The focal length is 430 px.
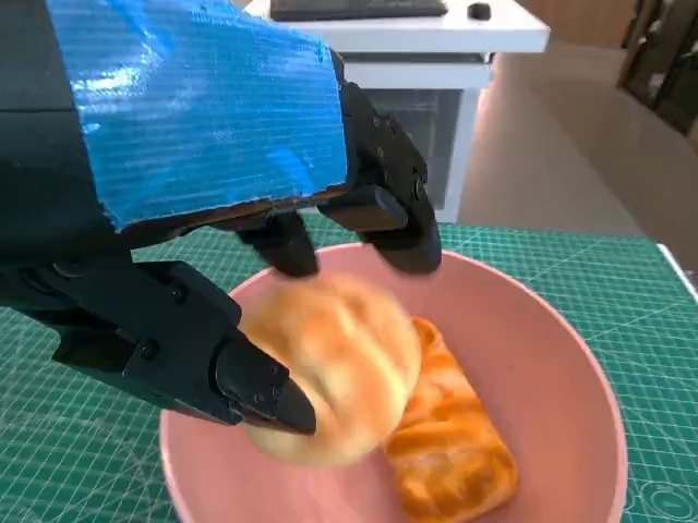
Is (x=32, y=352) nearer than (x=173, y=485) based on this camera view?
No

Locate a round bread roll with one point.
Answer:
(339,365)

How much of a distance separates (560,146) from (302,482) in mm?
2218

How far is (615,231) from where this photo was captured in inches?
60.69

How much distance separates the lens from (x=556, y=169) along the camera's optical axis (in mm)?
1889

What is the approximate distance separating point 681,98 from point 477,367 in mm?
2629

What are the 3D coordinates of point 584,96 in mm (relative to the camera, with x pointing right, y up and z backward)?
(1447, 1029, -2594)

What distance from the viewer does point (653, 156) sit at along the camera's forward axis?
1983mm

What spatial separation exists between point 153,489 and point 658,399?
12.80 inches

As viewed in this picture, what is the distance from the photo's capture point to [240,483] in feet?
0.643

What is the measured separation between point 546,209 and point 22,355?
1.697m

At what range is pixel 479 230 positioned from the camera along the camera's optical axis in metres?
0.434

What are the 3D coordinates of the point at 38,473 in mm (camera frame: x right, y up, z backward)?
(-182, -123, -249)

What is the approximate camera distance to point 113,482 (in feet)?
0.807

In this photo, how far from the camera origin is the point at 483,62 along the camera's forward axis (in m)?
1.010

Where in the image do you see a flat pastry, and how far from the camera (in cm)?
(453,441), 20.7 cm

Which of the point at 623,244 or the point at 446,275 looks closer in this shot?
the point at 446,275

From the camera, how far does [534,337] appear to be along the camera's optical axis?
0.229 meters

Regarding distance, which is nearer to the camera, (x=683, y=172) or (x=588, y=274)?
(x=588, y=274)
